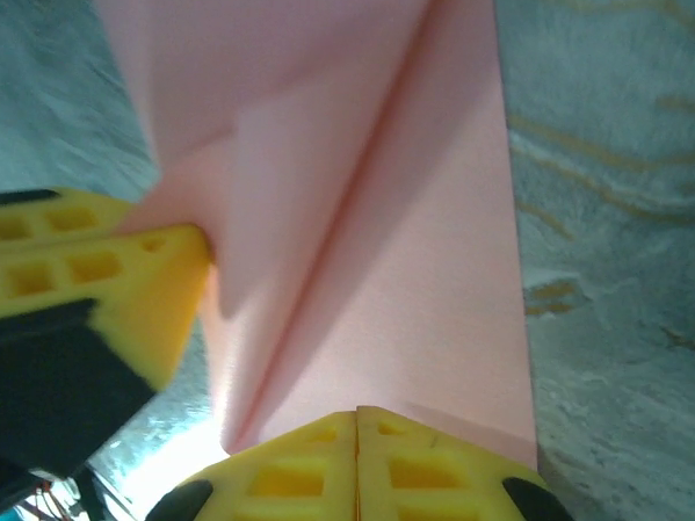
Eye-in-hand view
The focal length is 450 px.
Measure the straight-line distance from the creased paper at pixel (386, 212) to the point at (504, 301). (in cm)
Best guess: 2.7 cm.
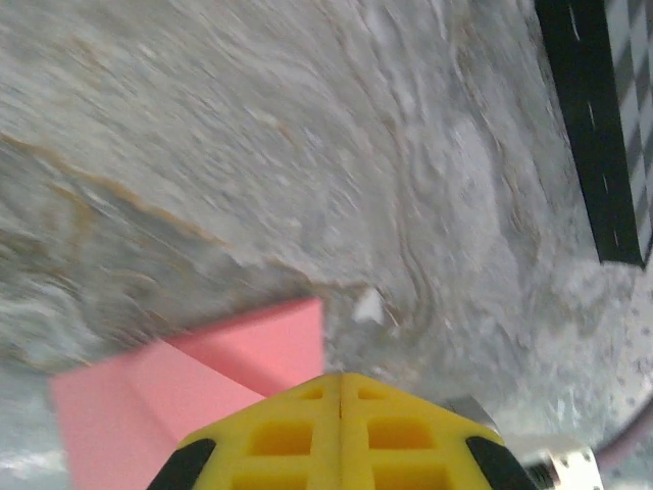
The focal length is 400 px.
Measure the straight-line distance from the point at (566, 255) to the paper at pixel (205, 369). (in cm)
Best guess: 36.8 cm.
